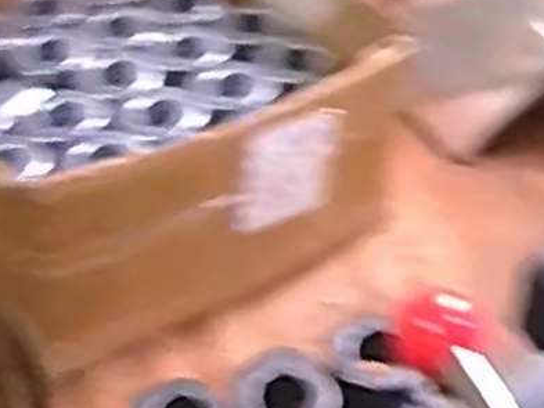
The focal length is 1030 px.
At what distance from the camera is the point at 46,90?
0.80 meters

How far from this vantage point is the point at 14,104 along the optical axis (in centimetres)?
78.9

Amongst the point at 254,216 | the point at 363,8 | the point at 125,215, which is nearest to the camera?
the point at 125,215

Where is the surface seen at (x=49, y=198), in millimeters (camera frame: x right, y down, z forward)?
(-136, -3, 627)

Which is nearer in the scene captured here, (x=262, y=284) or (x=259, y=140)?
(x=259, y=140)

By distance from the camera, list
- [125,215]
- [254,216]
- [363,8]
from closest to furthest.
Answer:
1. [125,215]
2. [254,216]
3. [363,8]

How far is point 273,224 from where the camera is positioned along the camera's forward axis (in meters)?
0.74

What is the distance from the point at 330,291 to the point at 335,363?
118 mm

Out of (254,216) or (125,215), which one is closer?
(125,215)

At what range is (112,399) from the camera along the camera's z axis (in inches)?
28.06

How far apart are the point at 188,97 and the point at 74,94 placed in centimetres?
8.8

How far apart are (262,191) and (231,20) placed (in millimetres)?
214

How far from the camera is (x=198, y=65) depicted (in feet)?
2.68

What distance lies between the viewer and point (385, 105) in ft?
2.45

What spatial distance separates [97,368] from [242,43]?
28.8 cm

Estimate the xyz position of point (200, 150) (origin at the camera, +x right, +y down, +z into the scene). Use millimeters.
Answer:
(-46, -34, 656)

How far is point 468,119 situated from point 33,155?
1.254 ft

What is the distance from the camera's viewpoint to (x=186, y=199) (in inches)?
26.53

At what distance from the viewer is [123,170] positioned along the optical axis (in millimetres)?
638

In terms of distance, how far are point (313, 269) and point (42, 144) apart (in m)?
0.23

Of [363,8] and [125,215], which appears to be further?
[363,8]

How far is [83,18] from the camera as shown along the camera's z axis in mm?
859

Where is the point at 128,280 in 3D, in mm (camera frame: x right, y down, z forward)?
(-96, 50, 687)
